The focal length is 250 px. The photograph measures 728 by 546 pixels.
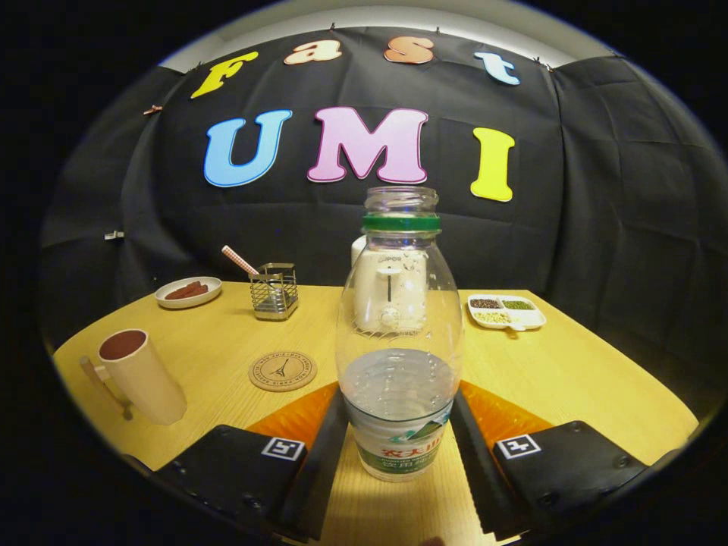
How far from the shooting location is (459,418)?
0.303 feet

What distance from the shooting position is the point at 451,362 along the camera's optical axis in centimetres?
9.5

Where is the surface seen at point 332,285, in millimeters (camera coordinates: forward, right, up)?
(729, -94, -42)

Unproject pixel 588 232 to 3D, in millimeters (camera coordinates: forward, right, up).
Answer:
(563, 728, 170)

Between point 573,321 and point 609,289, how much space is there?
36.8 centimetres

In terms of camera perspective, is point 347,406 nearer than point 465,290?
Yes

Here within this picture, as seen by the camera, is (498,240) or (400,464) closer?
(400,464)

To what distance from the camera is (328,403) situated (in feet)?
0.36

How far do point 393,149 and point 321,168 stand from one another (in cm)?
21.2

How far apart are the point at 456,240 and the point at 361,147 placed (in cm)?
41.7

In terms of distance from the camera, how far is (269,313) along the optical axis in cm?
43.4

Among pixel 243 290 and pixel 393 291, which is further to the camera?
pixel 243 290

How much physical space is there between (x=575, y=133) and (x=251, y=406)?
1.20 meters

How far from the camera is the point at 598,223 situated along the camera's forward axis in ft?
1.72

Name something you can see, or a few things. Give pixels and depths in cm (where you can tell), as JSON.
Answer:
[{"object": "white box", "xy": [390, 292], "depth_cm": 9.2}, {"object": "wire holder", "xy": [274, 292]}, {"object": "coaster", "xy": [283, 371], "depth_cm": 28.1}, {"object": "cup", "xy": [142, 375]}, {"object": "bottle", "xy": [399, 334], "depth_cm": 9.1}, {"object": "divided tray", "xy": [507, 311], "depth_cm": 44.2}]

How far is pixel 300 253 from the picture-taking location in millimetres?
712

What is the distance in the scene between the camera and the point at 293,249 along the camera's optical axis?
0.71m

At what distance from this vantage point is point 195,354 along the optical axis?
30.0 cm
